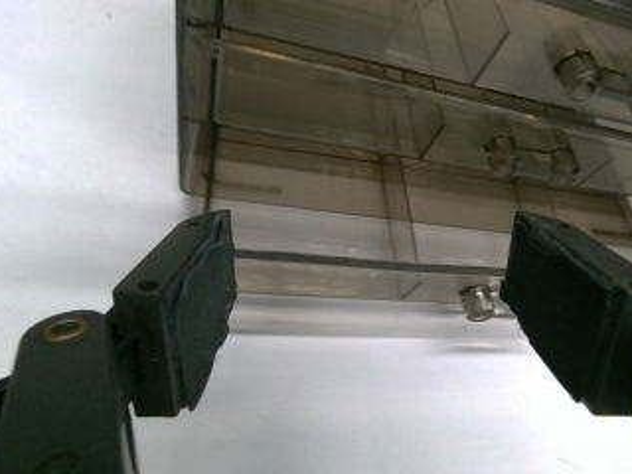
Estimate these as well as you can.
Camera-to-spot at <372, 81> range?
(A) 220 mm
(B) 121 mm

B

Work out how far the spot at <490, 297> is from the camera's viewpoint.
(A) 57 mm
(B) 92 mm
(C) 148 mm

C

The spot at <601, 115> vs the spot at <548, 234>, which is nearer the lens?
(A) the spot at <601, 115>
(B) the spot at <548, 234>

B

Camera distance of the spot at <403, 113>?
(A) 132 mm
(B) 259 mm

A

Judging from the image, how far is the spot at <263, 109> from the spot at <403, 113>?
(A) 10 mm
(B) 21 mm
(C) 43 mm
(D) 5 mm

C

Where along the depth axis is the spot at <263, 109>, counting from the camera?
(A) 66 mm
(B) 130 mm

B

